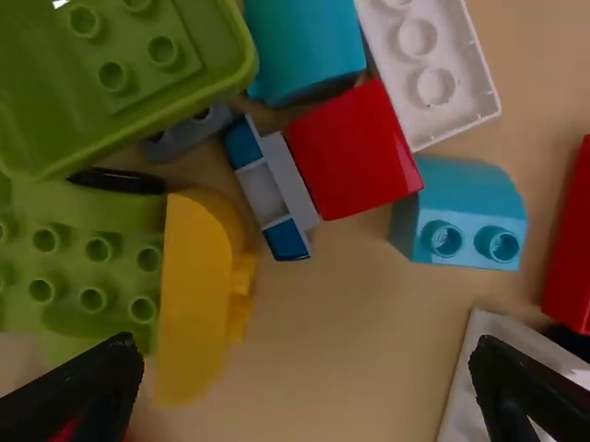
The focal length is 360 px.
Which direction on screen, down or up, brings the lime-green studded block at (80, 248) to the green block at (99, 74)?
=> up
Given that the lime-green studded block at (80, 248) won't move, must the yellow curved block at (209, 269) go left or right to reach it?
=> left
Say right or left: where is the green block at (99, 74) relative to the gripper jaws in the photo?
=> left
The yellow curved block at (209, 269) stays where it is. Does the red block at (348, 147) need to be moved left or right to reach it?
=> left
In this photo, which way must the green block at (99, 74) travel vertically to reach the yellow curved block at (209, 269): up or down?
=> down
